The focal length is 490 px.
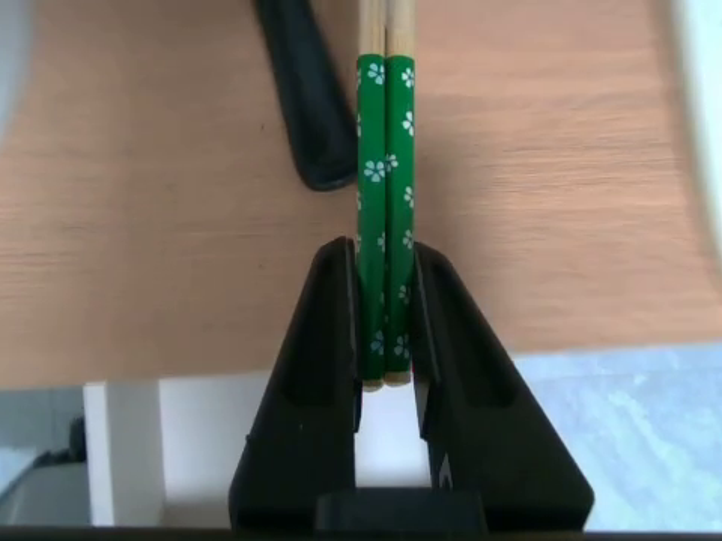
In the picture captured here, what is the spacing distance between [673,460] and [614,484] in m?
0.131

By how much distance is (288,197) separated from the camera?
14.5 centimetres

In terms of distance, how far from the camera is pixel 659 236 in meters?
0.154

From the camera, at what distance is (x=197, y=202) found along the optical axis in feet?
0.466

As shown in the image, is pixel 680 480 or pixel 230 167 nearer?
pixel 230 167

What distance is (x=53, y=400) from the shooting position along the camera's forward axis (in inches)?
33.32

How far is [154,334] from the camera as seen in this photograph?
14.1cm

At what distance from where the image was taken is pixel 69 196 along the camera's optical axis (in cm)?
13.9

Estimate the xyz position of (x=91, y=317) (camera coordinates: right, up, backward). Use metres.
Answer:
(-0.078, -0.014, -0.139)

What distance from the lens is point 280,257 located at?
0.474 ft

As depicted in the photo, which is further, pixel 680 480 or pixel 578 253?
pixel 680 480

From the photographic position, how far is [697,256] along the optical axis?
154 mm

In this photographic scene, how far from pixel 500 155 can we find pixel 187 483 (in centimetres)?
51.1

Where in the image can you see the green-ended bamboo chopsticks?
(384,136)

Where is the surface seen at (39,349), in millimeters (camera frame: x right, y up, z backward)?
(-93, -23, -138)

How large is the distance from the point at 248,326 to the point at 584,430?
1032mm

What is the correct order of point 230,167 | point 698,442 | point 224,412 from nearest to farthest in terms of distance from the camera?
1. point 230,167
2. point 224,412
3. point 698,442

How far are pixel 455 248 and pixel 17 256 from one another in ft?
0.419
